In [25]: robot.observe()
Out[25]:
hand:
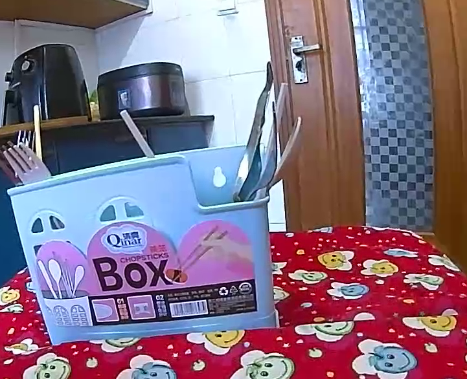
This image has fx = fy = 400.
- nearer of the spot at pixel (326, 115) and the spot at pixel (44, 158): spot at pixel (44, 158)
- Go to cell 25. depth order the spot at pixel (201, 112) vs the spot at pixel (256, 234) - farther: spot at pixel (201, 112)
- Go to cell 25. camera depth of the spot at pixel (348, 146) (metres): 1.37
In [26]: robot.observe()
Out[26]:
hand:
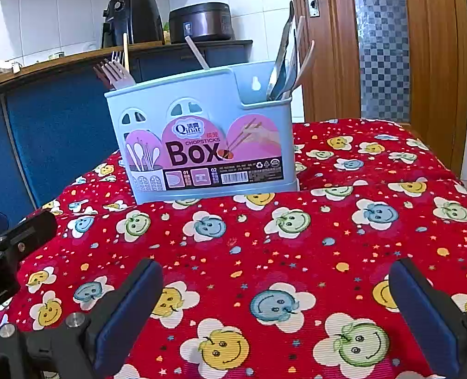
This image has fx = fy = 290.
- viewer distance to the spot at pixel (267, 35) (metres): 1.33
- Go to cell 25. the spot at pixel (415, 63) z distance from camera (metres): 1.25
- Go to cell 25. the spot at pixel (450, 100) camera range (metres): 1.22
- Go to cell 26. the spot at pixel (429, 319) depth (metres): 0.07
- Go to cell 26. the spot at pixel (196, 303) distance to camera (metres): 0.17
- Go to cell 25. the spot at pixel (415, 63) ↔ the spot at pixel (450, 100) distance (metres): 0.17
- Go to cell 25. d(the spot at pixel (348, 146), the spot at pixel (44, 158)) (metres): 0.99
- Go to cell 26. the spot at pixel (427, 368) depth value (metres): 0.09
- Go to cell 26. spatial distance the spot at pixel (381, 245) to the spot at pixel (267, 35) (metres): 1.43
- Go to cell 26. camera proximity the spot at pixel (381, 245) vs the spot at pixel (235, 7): spot at pixel (381, 245)
